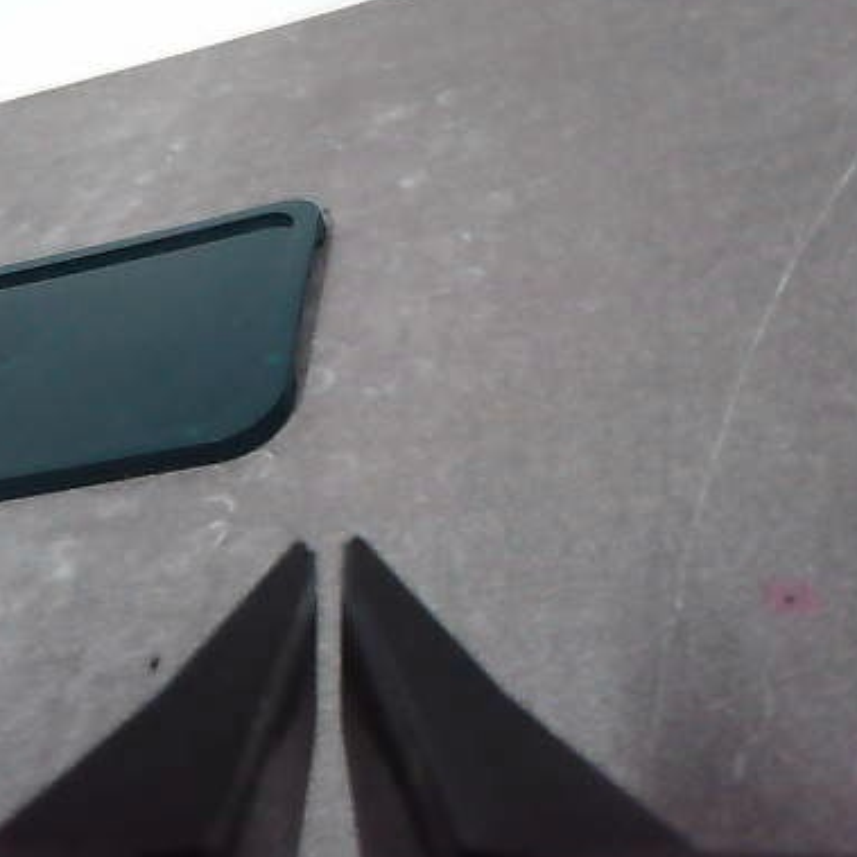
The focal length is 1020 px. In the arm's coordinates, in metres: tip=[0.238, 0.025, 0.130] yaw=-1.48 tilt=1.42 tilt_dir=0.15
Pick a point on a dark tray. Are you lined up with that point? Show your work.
Dark tray: pixel (12, 374)
Where the gripper would land if lowered straight down: below the picture
Offset right in the picture ≈ -0.166 m
Offset up in the picture ≈ 0.255 m
Picture right, in the arm's axes = (cos(yaw), sin(yaw)) = (cos(-1.48), sin(-1.48)) = (0.091, -0.996)
Picture up, in the arm's axes = (-sin(yaw), cos(yaw)) = (0.996, 0.091)
Move = offset right · picture right + offset up · picture up = -0.166 · (0.091, -0.996) + 0.255 · (0.996, 0.091) = (0.239, 0.189) m
Goal = tip + move = (0.238, 0.025) + (0.239, 0.189) = (0.477, 0.214) m
Distance to move = √(0.239² + 0.189²) = 0.305 m
Lined up (within 0.02 m)? 0.305 ≥ 0.02, so no
